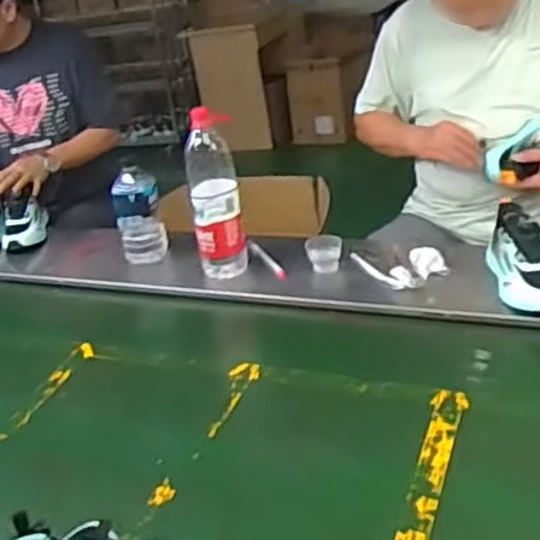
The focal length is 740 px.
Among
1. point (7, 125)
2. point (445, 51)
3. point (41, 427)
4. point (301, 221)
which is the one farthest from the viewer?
point (301, 221)

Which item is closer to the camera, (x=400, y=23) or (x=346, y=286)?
(x=346, y=286)

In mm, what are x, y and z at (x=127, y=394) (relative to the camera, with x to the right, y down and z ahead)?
(-213, 184, 1112)

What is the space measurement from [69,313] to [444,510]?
814mm

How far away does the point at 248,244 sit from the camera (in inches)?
54.65

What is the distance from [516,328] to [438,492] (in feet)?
1.135

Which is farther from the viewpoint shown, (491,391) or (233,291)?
(233,291)

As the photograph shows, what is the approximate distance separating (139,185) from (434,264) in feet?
1.815

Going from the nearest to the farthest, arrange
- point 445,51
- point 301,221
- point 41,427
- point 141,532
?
point 141,532, point 41,427, point 445,51, point 301,221

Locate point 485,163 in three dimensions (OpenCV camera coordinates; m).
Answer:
(0.391, -0.196, 1.369)

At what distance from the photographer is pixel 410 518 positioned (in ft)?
2.741

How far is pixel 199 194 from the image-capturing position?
1.271m

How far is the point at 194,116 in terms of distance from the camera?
4.050 feet

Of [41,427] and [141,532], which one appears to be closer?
[141,532]

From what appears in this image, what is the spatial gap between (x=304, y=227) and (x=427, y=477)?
4.013 ft

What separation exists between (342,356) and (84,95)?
901 mm

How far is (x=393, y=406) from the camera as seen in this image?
3.288 feet

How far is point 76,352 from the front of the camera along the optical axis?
119.2 cm

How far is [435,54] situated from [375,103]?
18.4 centimetres

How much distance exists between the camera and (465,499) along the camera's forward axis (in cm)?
83.5

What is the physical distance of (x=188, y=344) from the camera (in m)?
1.440

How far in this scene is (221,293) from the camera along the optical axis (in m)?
1.373

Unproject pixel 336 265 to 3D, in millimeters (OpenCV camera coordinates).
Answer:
(115, -9, 1310)
